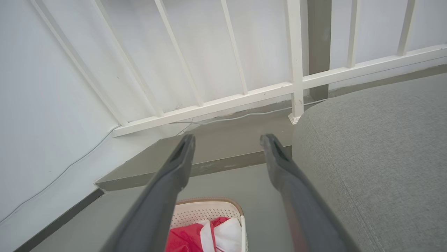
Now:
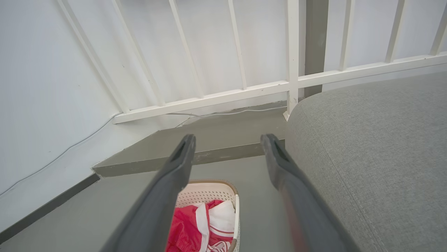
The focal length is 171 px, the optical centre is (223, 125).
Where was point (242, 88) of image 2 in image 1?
[243, 93]
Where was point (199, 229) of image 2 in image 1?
[204, 251]
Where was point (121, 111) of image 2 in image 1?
[119, 124]
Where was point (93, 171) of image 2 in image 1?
[96, 186]
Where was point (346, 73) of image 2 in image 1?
[355, 70]
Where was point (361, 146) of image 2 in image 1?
[382, 174]
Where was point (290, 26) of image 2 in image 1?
[290, 24]
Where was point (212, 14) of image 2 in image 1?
[206, 16]
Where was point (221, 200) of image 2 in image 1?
[227, 217]
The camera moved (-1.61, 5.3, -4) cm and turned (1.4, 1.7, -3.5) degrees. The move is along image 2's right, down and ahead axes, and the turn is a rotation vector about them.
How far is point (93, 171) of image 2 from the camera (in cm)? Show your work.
In image 1: (96, 186)
Lens distortion: small
With the camera's turn undone = (96, 186) rotated by (-1.4, -1.7, 3.5) degrees = (83, 184)
Parallax in y = 184 − 171 = 13 px
Pixels from centre = 184 − 125 = 59 px
Depth = (focal length × move down − pixels from centre × move ahead) ÷ parallax = (171 × 5.3 − 59 × (-4)) ÷ 13 = (906.3 − (-236)) ÷ 13 = 1142.3 ÷ 13 = 87.9 cm
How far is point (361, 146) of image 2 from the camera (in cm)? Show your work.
In image 1: (382, 174)
Lens distortion: too large to triangulate
Estimated depth ≈ 27.2 cm
